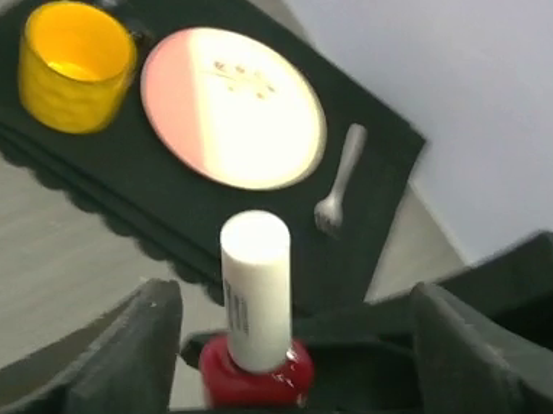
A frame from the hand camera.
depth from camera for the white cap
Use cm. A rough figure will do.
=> 12
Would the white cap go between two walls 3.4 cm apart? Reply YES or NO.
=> YES
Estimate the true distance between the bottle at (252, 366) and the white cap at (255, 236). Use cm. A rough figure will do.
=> 4
